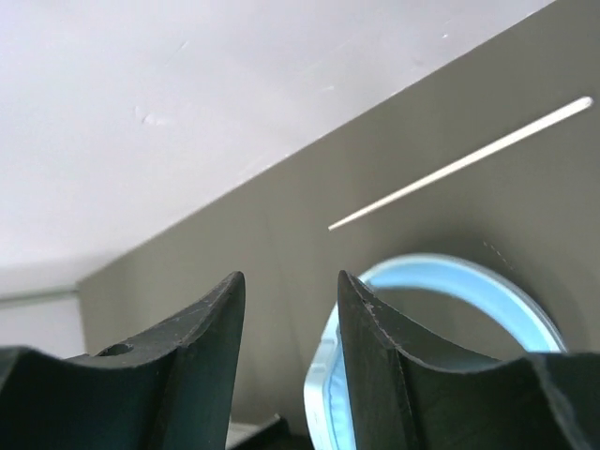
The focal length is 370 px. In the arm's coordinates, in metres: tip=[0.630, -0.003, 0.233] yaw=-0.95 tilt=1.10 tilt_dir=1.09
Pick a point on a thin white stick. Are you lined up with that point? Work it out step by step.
Thin white stick: pixel (582, 103)
Going straight down, the gripper lands at: (434, 264)
Offset right in the picture: about 0.089 m
Offset up in the picture: about 0.111 m
Picture right, in the arm's axes = (cos(yaw), sin(yaw)) = (cos(-0.95), sin(-0.95)) = (0.582, -0.813)
Picture up, in the arm's axes = (-sin(yaw), cos(yaw)) = (0.813, 0.582)
Move = offset right * picture right + offset up * picture up = 0.089 * (0.582, -0.813) + 0.111 * (0.813, 0.582) = (0.142, -0.008) m
New position = tip + move = (0.630, -0.003) + (0.142, -0.008) = (0.772, -0.011) m
Distance to move = sqrt(0.142^2 + (-0.008)^2) = 0.142 m
Lined up (within 0.02 m)? 0.142 >= 0.02, so no
